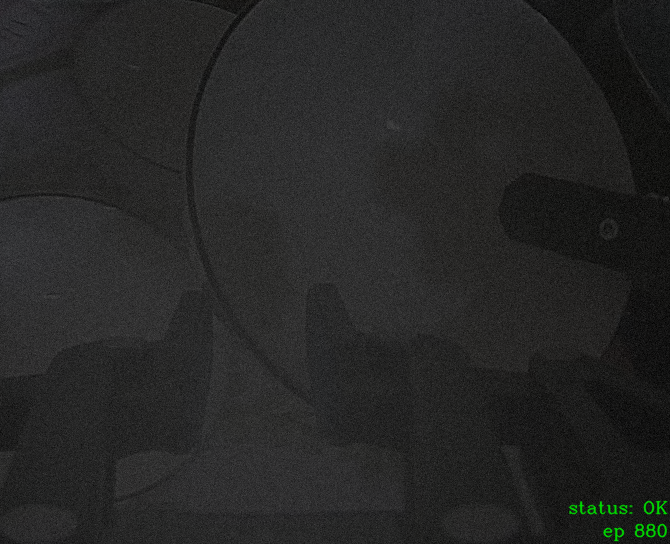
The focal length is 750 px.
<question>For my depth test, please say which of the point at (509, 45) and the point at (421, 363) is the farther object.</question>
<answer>point at (509, 45)</answer>
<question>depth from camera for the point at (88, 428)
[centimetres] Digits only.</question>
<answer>7.9</answer>
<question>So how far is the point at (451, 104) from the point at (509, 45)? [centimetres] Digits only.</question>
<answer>2.3</answer>
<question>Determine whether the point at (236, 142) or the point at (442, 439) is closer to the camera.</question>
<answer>point at (442, 439)</answer>
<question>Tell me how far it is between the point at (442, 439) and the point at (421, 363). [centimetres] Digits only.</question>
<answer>1.9</answer>
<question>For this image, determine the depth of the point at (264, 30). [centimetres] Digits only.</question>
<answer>16.6</answer>
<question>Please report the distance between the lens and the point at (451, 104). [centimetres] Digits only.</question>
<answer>20.2</answer>
